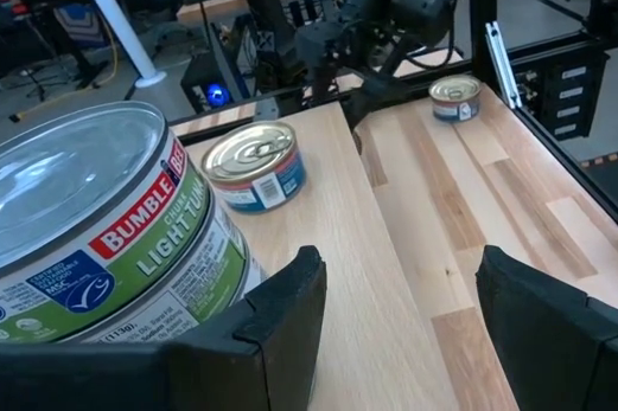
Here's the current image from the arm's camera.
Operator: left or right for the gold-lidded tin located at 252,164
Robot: left
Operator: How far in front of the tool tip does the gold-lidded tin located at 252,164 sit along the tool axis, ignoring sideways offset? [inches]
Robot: 8.4
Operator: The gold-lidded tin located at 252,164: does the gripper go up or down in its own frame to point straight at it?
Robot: down
